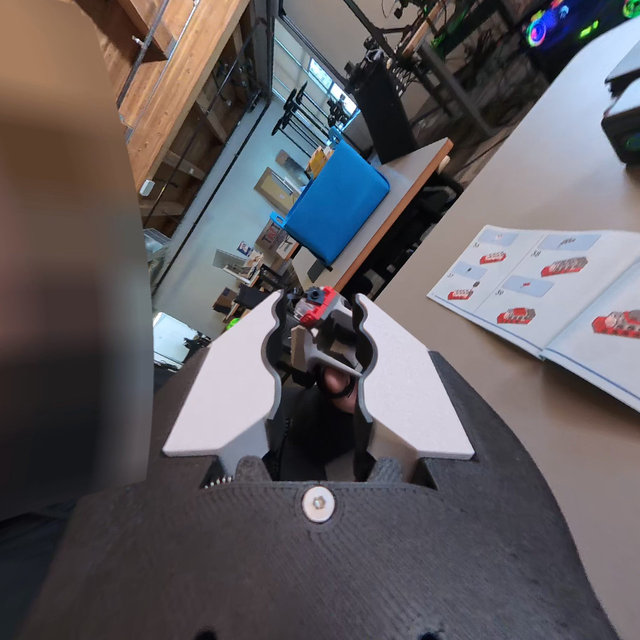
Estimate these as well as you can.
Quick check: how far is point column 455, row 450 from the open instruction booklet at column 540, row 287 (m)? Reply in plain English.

Around 0.287m, point to point.

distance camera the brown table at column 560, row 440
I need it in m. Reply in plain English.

It's 0.203m away.

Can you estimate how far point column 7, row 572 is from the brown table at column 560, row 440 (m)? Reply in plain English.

Roughly 0.394m in a straight line.

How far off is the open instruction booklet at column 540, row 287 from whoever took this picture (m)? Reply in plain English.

Around 0.271m.

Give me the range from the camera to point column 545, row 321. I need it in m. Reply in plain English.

Maybe 0.248m.

